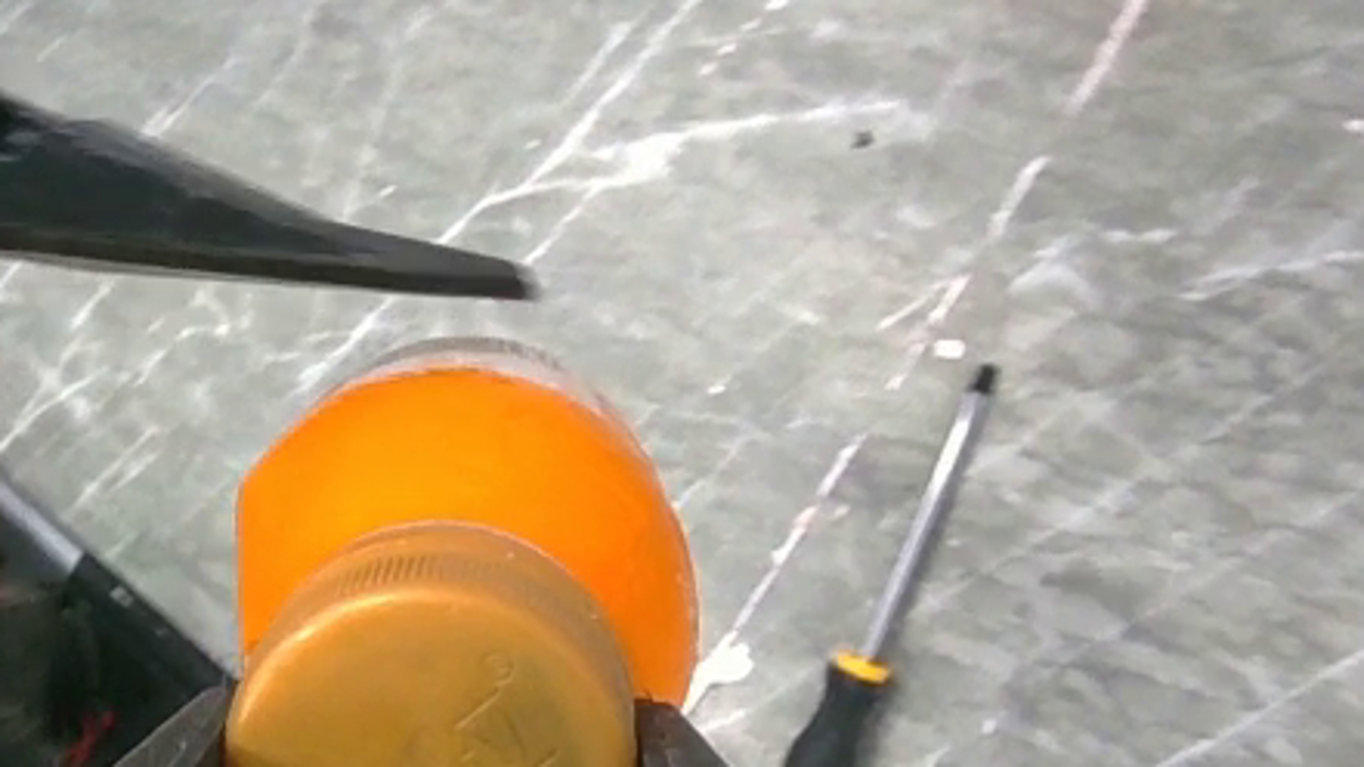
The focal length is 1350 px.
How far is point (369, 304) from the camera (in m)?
0.52
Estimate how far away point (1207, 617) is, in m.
0.39
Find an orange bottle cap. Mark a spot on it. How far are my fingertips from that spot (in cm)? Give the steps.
Where the fingertips would meet: at (438, 719), depth ≈ 14.9 cm
Orange bottle cap: at (425, 756), depth ≈ 12.2 cm
Forward = object depth − fingertip depth = 12.2 − 14.9 = -2.7 cm
Right of the fingertips ≈ 0.0 cm
Down from the fingertips ≈ 0.0 cm
Total distance = √(forward² + right² + down²) = √((-2.7)² + 0.0² + 0.0²) = 2.7 cm
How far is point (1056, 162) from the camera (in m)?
0.40
